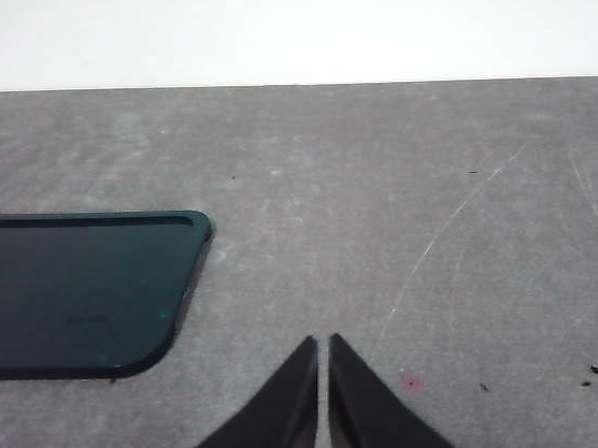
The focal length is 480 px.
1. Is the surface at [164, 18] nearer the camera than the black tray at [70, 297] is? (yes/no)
No.
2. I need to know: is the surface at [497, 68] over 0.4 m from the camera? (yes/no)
Yes.
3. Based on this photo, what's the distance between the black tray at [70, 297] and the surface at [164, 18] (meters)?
Just about 0.47 m.
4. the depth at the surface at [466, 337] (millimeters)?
274 mm from the camera.
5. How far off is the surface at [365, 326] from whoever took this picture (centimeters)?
The depth is 29 cm.
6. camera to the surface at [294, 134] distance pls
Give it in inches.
Maybe 21 in.
